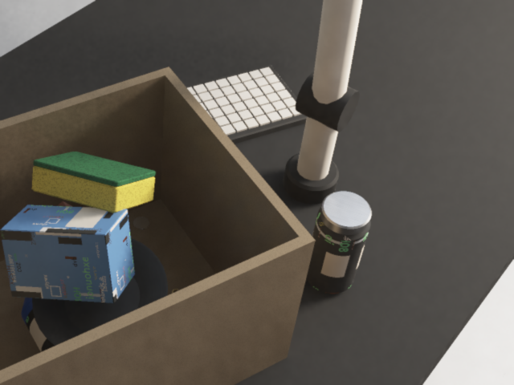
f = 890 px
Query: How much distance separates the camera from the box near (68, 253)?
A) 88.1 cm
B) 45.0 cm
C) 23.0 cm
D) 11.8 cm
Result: A) 88.1 cm
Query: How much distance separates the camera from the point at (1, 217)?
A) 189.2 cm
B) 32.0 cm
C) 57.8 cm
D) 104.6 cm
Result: D) 104.6 cm
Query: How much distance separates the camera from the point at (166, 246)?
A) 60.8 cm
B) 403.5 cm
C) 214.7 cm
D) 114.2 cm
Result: D) 114.2 cm
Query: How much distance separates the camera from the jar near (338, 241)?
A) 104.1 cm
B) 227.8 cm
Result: A) 104.1 cm
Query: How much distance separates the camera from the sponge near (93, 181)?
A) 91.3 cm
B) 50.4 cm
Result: A) 91.3 cm
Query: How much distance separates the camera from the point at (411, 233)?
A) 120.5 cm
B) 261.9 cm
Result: A) 120.5 cm
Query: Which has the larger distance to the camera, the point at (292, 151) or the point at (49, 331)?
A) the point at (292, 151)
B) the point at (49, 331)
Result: A) the point at (292, 151)
